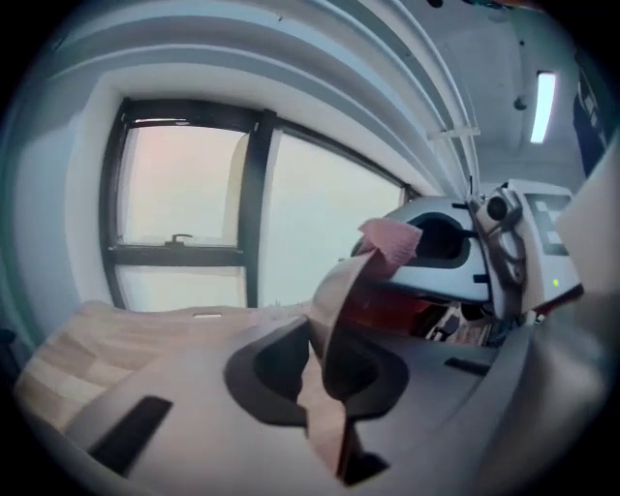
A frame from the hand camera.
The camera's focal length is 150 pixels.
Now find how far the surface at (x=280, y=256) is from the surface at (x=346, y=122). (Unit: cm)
approximately 94.5 cm

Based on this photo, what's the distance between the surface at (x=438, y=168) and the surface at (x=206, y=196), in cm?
approximately 224.0 cm

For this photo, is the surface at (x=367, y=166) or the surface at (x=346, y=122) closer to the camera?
the surface at (x=346, y=122)

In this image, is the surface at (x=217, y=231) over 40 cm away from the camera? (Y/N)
Y

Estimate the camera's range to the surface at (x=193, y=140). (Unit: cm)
approximately 56.8 cm

